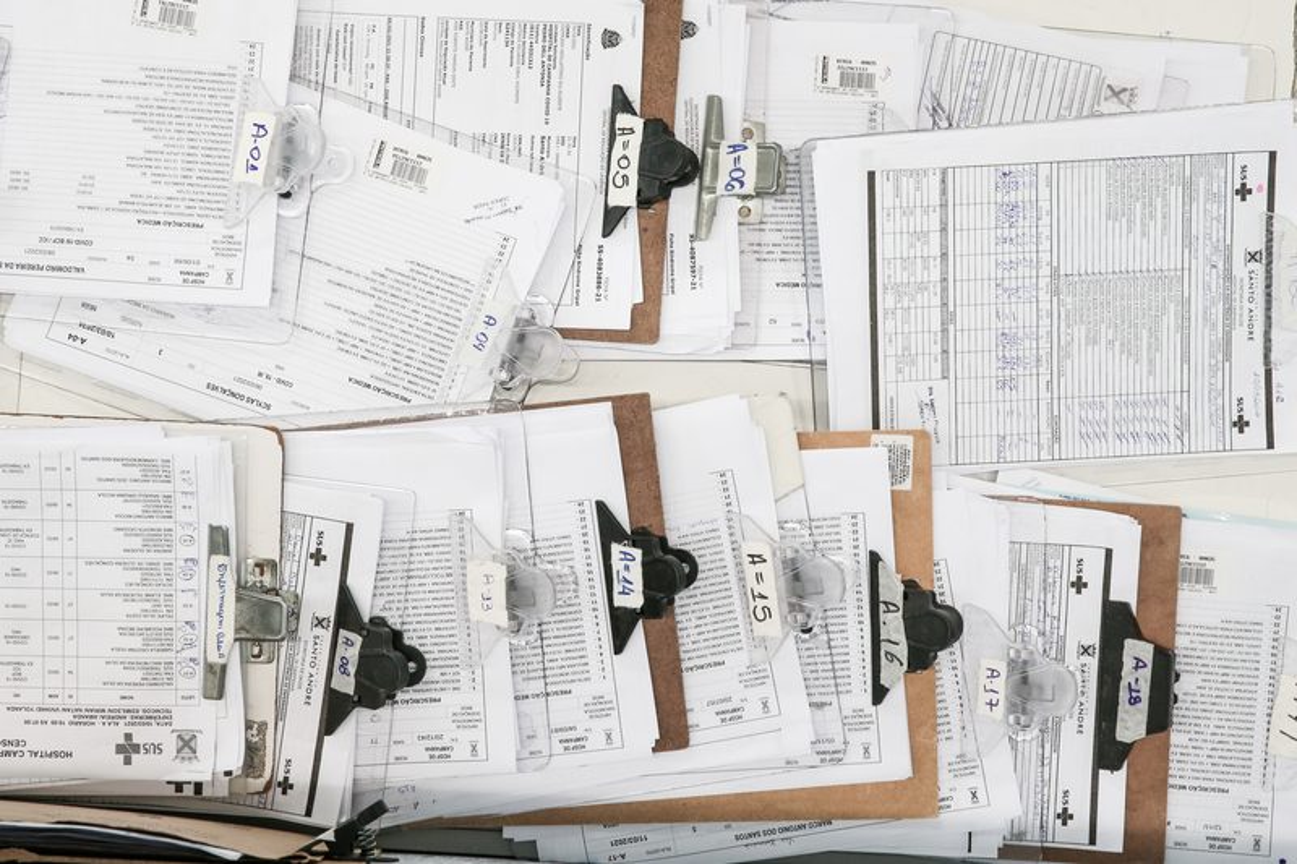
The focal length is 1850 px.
Q: Not the length, the width: how wide is the clipboard seen at x=916, y=699? (Unit: centimeters) Number only.
A: 21.9
Q: Which is the bigger of the two objects in reality, the handwritten label seen at x=890, y=631 or the black plastic clip seen at x=1130, y=686?
A: black plastic clip
Q: How far apart, point to point, are the clipboard seen at x=916, y=699 and the black plastic clip seen at x=1130, y=686? (Unit: centimeters) Number only.
A: 13.6
Q: how long is the thing, the metal clipboard clip seen at x=240, y=611
(Unit: centimeters) Number only.
A: 9.9
